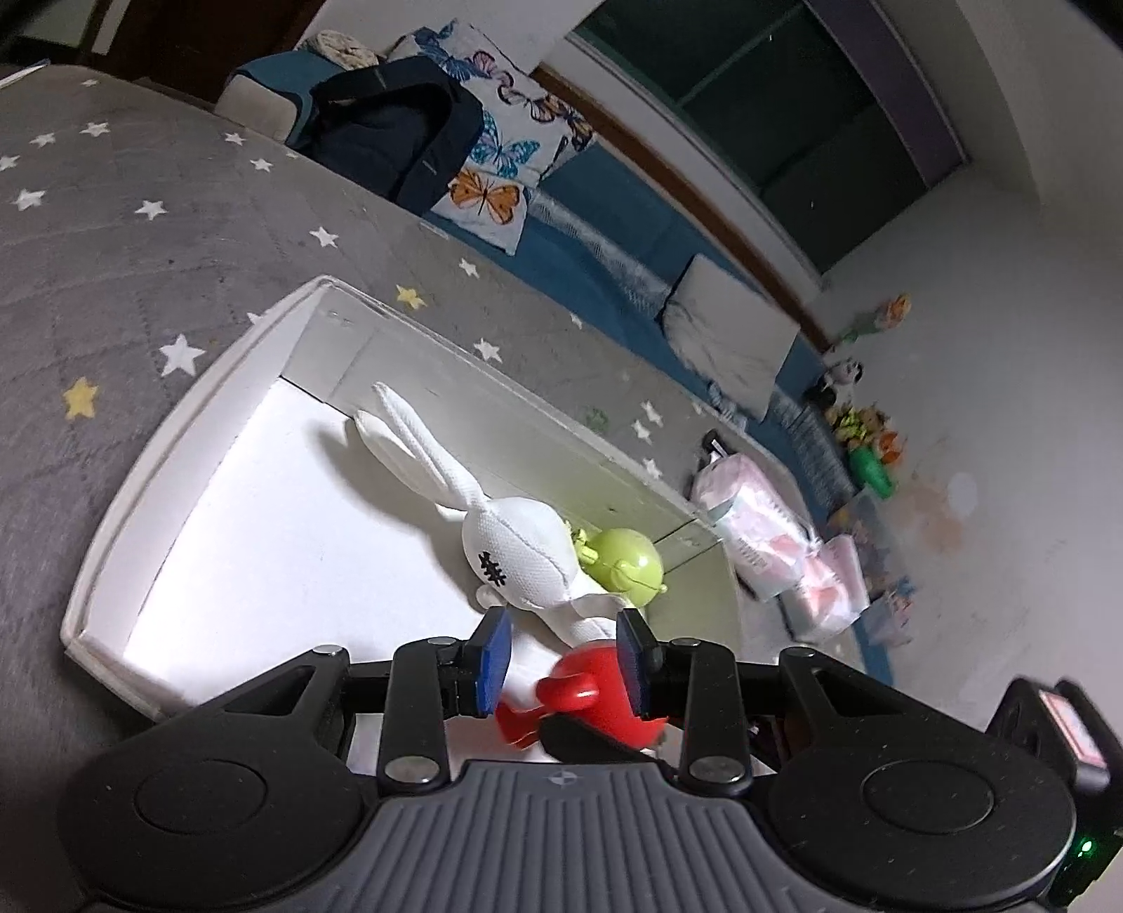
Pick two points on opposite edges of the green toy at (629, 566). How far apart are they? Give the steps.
True size ≈ 4.9 cm
Endpoints: (593, 536), (660, 592)
Size in pixels = √((660 − 593)² + (592 − 536)²) = 87 px
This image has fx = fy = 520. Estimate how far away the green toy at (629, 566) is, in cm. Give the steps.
Depth = focal length × true size ÷ size in pixels = 520 × 4.9 ÷ 87 = 29.3 cm
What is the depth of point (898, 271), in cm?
212.6
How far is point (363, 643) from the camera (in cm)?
18.9
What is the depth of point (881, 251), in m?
2.230
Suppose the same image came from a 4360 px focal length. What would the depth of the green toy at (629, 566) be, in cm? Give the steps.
Depth = focal length × true size ÷ size in pixels = 4360 × 4.9 ÷ 87 = 245.6 cm
